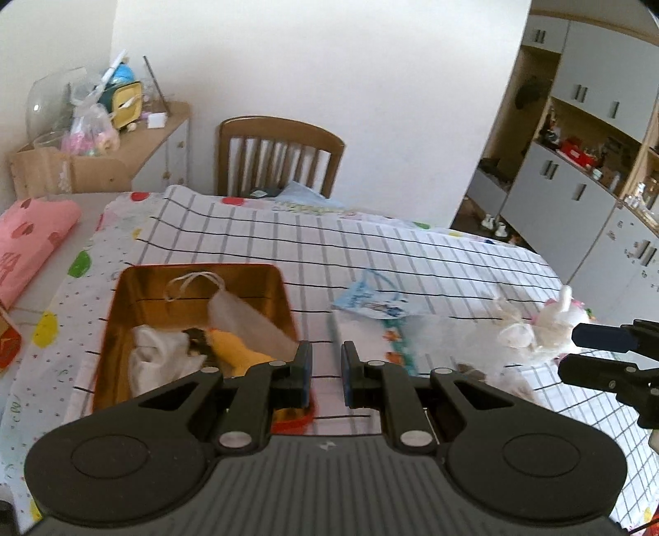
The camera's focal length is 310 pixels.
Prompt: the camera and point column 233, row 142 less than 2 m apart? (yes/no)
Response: Yes.

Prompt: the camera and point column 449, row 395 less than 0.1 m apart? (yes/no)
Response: Yes.

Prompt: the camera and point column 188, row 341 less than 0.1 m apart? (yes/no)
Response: No.

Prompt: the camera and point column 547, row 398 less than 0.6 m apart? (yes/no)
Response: Yes.

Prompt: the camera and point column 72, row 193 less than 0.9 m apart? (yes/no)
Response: Yes.

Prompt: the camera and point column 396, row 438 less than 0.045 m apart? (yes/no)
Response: No.

